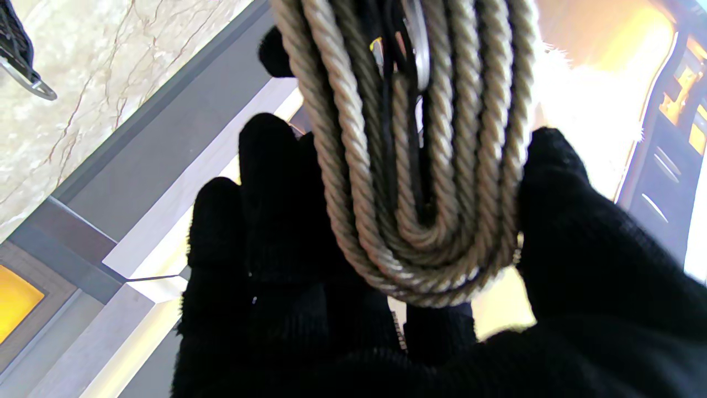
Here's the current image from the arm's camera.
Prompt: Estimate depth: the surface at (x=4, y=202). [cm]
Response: 25.9 cm

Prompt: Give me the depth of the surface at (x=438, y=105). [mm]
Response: 69 mm

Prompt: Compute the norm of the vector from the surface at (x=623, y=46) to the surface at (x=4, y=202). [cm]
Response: 97.5 cm

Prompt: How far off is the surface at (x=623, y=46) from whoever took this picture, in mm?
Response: 603 mm

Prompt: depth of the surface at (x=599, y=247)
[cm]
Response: 5.6 cm

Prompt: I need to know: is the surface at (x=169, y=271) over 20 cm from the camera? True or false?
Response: True

